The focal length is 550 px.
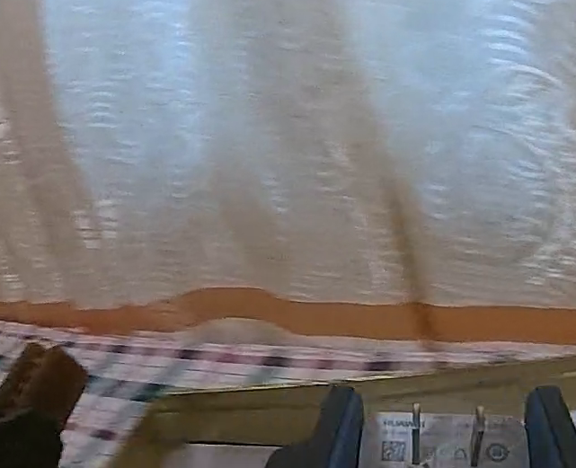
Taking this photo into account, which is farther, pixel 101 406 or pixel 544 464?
pixel 101 406

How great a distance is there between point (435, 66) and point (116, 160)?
27.4cm

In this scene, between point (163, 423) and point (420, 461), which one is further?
point (163, 423)

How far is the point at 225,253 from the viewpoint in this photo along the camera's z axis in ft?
1.535

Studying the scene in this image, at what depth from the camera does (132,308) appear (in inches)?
19.89

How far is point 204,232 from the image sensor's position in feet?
1.546

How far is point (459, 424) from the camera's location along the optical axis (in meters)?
0.112

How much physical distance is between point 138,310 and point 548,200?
1.208ft

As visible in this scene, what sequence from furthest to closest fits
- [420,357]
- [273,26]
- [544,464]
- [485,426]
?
[420,357], [273,26], [485,426], [544,464]

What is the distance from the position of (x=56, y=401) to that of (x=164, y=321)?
35.5 centimetres

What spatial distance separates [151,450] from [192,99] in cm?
27.0

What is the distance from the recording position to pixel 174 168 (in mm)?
456

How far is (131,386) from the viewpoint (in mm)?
428

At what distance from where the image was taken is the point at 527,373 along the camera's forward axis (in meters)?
0.257

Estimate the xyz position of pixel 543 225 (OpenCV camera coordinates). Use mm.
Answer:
(153, -6, 309)

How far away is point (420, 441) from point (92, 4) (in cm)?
42.3

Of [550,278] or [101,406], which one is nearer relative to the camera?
[550,278]

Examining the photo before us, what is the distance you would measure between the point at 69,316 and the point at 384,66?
423mm

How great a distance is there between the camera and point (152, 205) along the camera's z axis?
1.527ft

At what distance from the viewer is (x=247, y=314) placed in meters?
0.469

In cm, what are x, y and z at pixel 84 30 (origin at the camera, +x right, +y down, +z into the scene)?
(-17.6, -16.3, 41.2)

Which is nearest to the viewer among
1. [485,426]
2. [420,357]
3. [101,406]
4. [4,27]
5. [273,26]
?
[485,426]

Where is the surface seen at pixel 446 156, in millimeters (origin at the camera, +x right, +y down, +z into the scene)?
(95, -48, 325)
